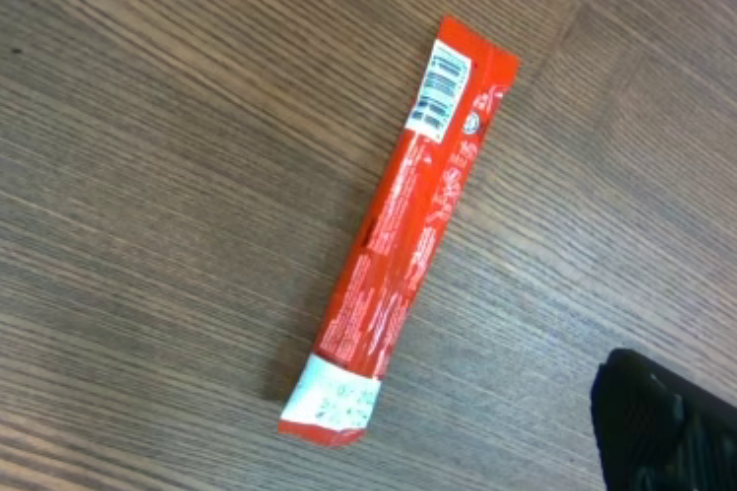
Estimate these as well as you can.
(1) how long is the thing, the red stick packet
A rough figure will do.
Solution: 15 cm
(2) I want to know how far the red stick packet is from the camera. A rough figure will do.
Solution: 23 cm
